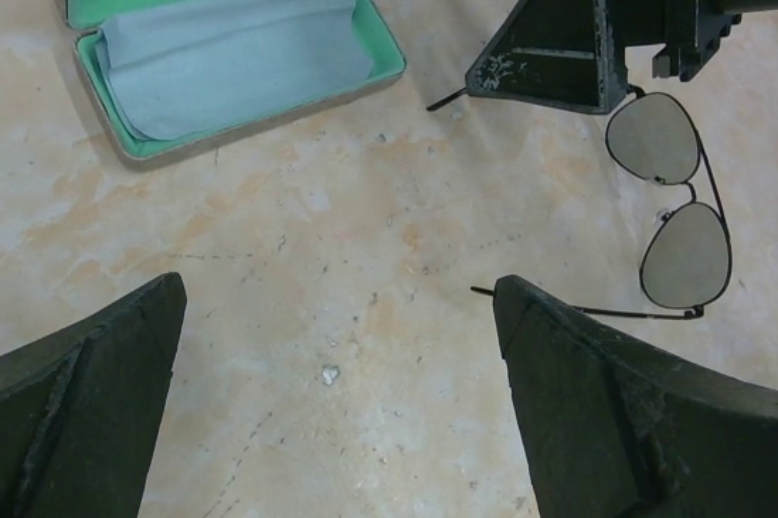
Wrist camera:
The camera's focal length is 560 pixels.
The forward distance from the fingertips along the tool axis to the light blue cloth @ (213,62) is 15.1 cm.
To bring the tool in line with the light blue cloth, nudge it left.
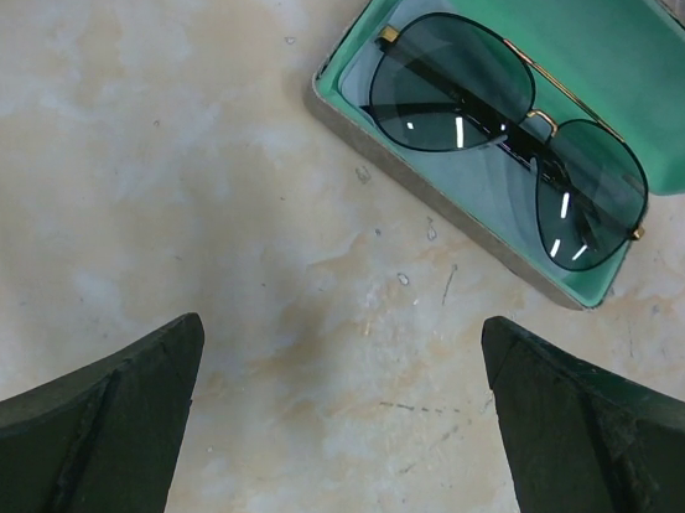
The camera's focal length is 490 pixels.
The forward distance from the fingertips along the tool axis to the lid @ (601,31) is 9.0 cm.
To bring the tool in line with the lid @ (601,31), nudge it right.
